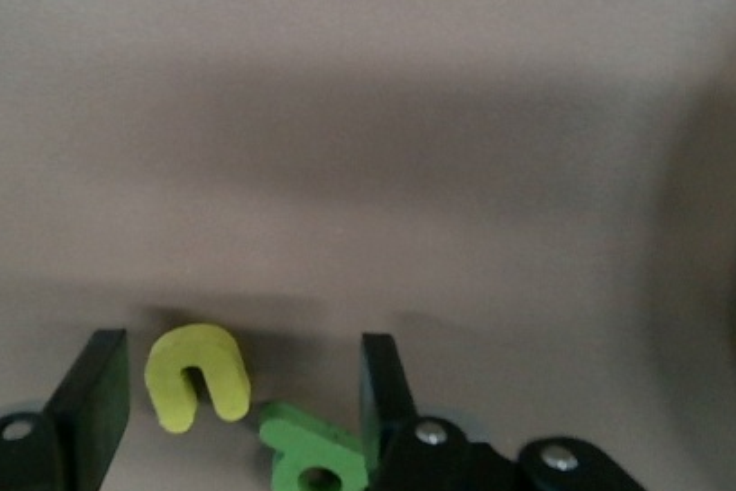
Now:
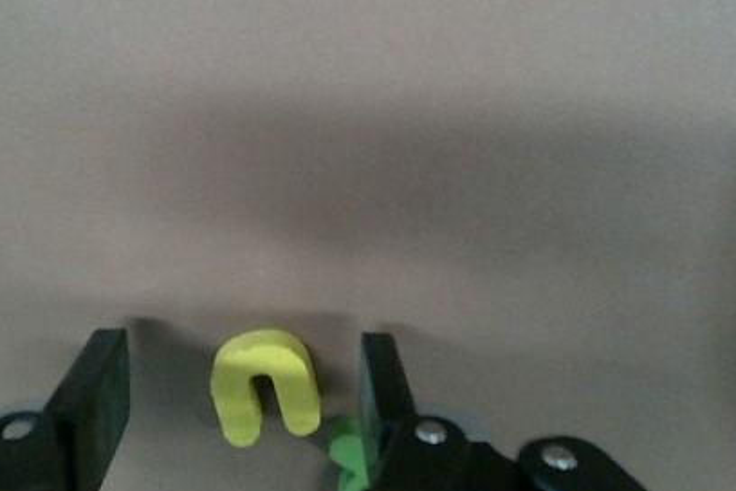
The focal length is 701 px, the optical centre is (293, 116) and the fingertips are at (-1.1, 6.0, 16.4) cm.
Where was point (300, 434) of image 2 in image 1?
[230, 419]
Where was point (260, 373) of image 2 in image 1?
[191, 363]
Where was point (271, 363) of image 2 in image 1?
[202, 353]
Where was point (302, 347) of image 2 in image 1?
[233, 336]
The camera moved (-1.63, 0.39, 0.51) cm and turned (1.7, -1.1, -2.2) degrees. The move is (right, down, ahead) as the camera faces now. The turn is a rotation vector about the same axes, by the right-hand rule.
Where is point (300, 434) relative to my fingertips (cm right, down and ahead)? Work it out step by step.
In image 1: (230, 419)
Lens distortion: small
Without the rotation = (230, 419) rotated by (-1.7, 1.1, 2.2) degrees = (231, 441)
Disparity in x = 231 - 300 = -69 px
Pixels from centre = 231 - 293 = -62 px
Depth = (focal length * move right - pixels from centre * move ahead) / disparity = (701 * (-1.63) - (-62) * 0.51) / (-69) = (-1142.63 - (-31.62)) / (-69) = -1111.01 / (-69) = 16.1 cm
Right of the camera = (x - centre x) * depth / focal length = (300 - 293) * 16.1 / 701 = 0.2 cm
Down from the camera = (y - centre y) * depth / focal length = (434 - 116) * 16.1 / 701 = 7.3 cm
Offset = (right, down, depth) - fingertips = (0.2, 7.3, 16.1) - (-1.1, 6.0, 16.4) = (1.3, 1.3, -0.3) cm
Between the fingers? maybe
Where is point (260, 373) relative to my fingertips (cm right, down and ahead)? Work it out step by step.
In image 1: (191, 363)
Lens distortion: small
Without the rotation = (191, 363) rotated by (-1.7, 1.1, 2.2) degrees = (194, 382)
Disparity in x = 194 - 260 = -66 px
Pixels from centre = 194 - 293 = -99 px
Depth = (focal length * move right - pixels from centre * move ahead) / disparity = (701 * (-1.63) - (-99) * 0.51) / (-66) = (-1142.63 - (-50.49)) / (-66) = -1092.14 / (-66) = 16.5 cm
Right of the camera = (x - centre x) * depth / focal length = (260 - 293) * 16.5 / 701 = -0.8 cm
Down from the camera = (y - centre y) * depth / focal length = (373 - 116) * 16.5 / 701 = 6.0 cm
Offset = (right, down, depth) - fingertips = (-0.8, 6.0, 16.5) - (-1.1, 6.0, 16.4) = (0.3, 0.0, 0.1) cm
Between the fingers? yes
